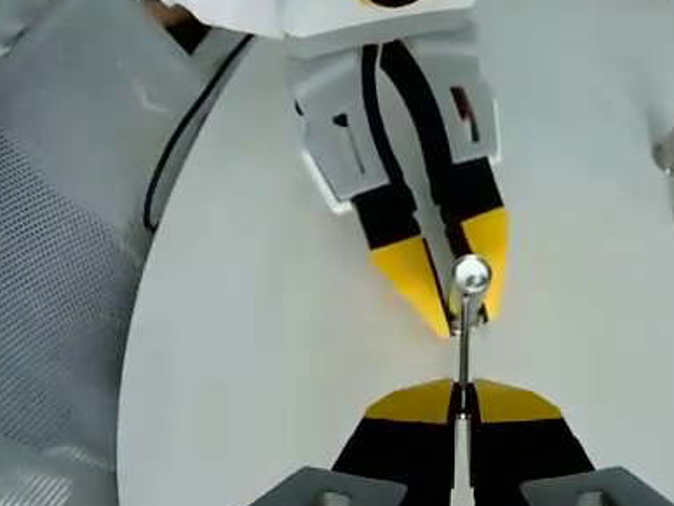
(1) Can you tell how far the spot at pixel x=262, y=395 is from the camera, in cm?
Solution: 17.3 cm.
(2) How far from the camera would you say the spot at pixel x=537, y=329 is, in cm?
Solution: 15.3 cm.
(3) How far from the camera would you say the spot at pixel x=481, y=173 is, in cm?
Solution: 13.5 cm.
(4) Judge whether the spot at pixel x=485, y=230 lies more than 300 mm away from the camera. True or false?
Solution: False.
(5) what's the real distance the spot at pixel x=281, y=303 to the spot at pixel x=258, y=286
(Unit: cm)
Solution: 1.7 cm.
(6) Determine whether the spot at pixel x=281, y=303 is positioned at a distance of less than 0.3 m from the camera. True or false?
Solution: True.
